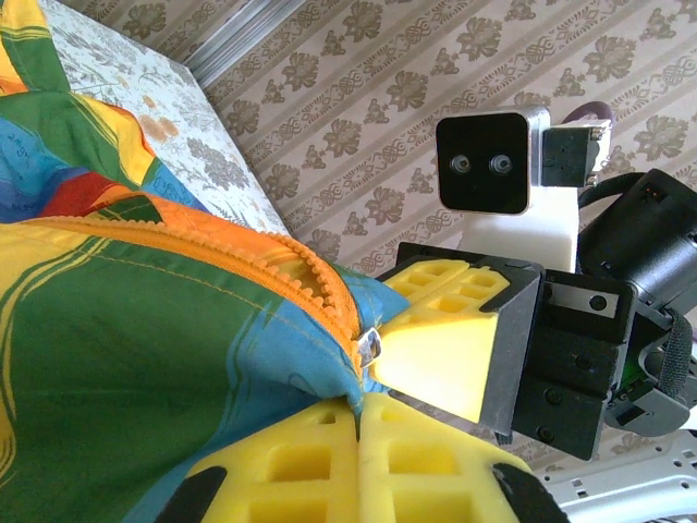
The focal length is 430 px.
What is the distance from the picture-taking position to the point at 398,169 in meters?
0.725

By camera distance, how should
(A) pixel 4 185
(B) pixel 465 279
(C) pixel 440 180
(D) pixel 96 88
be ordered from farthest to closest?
(D) pixel 96 88
(A) pixel 4 185
(C) pixel 440 180
(B) pixel 465 279

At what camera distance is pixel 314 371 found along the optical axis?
0.285 ft

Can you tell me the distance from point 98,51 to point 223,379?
579 millimetres

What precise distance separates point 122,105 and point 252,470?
54.7 centimetres

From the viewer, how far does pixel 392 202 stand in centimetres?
73.5

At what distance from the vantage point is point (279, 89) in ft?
2.499

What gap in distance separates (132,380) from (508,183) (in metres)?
0.149

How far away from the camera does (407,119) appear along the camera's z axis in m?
0.711

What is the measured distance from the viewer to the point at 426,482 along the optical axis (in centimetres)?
6.0

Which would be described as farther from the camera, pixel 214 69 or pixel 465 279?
pixel 214 69

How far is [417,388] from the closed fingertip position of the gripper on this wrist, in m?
0.036

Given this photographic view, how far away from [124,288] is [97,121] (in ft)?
1.118

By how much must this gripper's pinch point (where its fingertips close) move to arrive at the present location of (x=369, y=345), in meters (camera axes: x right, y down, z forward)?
(0.003, -0.012, 0.020)

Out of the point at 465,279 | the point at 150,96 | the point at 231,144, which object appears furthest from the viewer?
the point at 231,144

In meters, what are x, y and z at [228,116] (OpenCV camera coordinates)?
(-0.233, -0.274, 0.793)

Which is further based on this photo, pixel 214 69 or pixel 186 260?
pixel 214 69

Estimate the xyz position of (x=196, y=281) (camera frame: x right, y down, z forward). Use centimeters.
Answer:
(-3.7, 0.5, 10.0)

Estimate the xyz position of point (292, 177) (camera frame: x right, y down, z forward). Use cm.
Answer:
(-11.0, -15.6, 77.7)

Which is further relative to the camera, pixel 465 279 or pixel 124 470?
pixel 465 279

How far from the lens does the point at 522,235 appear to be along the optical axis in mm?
189

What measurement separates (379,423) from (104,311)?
67 millimetres

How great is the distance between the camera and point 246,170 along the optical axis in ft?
2.341

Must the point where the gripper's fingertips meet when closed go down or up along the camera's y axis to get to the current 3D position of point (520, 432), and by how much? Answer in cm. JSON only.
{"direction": "down", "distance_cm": 3.3}

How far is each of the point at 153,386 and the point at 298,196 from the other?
70.0 cm

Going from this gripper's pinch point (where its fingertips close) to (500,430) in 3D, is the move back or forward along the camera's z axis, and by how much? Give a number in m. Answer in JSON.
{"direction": "forward", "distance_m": 0.053}

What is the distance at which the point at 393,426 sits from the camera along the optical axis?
0.076 m
